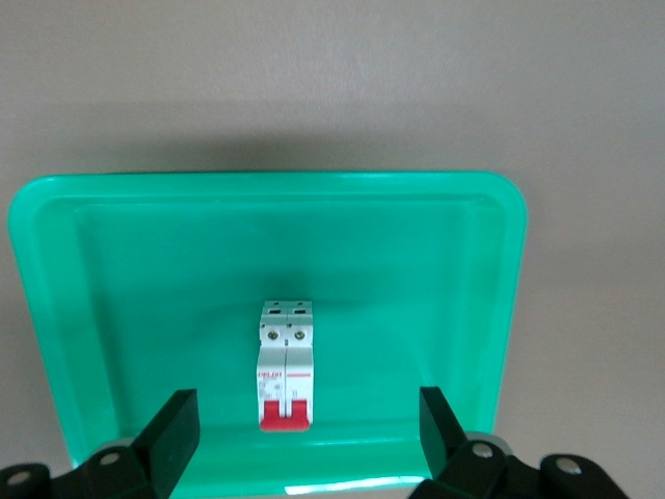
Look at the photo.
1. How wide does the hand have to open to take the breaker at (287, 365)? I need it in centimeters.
About 3.5 centimeters
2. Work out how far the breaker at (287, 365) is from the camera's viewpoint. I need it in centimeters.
About 25.2 centimeters
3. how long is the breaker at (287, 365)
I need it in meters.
About 0.088 meters
